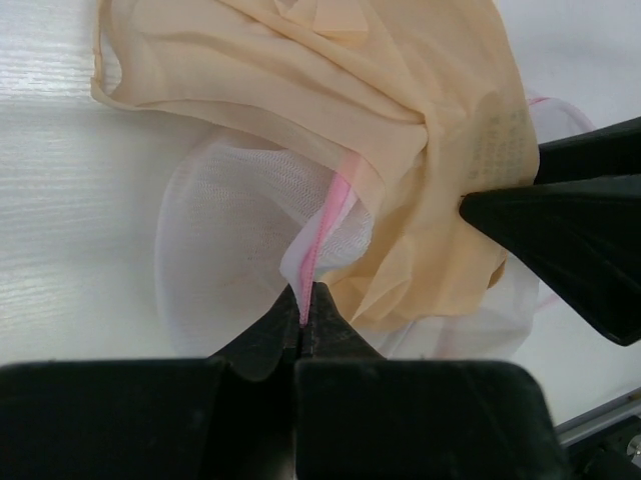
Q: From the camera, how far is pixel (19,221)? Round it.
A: 16 centimeters.
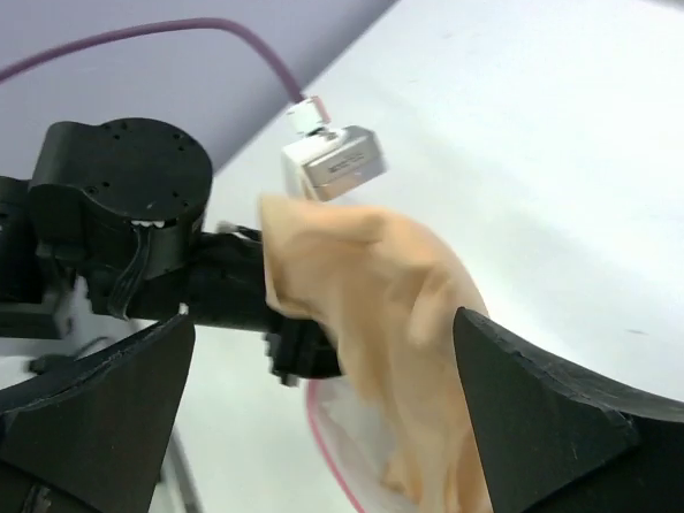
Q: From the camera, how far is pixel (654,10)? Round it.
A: 45 centimeters.
